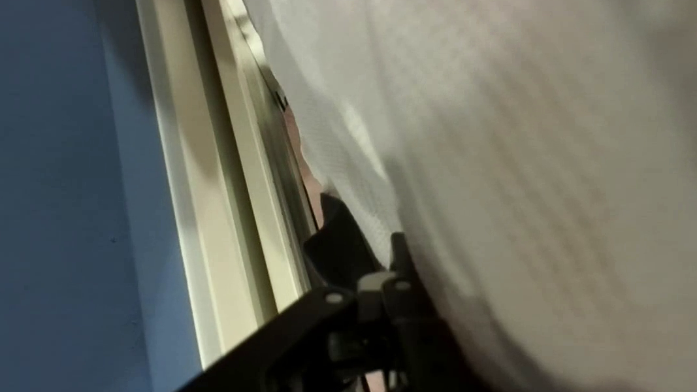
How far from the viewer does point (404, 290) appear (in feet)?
0.406

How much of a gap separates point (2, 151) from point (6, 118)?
0.061ft

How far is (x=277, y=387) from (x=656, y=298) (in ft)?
0.226

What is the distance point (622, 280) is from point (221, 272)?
0.788 ft

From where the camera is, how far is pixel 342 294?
120 millimetres

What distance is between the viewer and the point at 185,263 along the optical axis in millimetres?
258

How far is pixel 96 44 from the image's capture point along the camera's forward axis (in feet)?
0.812

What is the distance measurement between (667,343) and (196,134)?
0.303 m

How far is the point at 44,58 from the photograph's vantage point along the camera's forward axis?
0.814 ft

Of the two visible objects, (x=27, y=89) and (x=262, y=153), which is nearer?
(x=27, y=89)

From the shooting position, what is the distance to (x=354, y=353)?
0.120 m

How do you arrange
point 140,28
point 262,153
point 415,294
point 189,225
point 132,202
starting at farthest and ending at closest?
point 262,153
point 140,28
point 189,225
point 132,202
point 415,294

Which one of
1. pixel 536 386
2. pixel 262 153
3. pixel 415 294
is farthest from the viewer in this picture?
pixel 262 153

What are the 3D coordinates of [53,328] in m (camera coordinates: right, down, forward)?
(-0.121, 0.055, 0.196)

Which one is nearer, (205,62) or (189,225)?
(189,225)

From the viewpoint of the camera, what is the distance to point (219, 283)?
27.4cm

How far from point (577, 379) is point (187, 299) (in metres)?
0.206

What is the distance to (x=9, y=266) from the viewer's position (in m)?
0.208

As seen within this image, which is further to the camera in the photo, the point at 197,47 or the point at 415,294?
the point at 197,47

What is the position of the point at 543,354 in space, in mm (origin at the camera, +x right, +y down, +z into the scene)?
(37, 30, 90)

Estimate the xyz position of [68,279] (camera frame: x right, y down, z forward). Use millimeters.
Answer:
(-119, 36, 203)

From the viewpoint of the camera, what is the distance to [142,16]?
31.2 centimetres
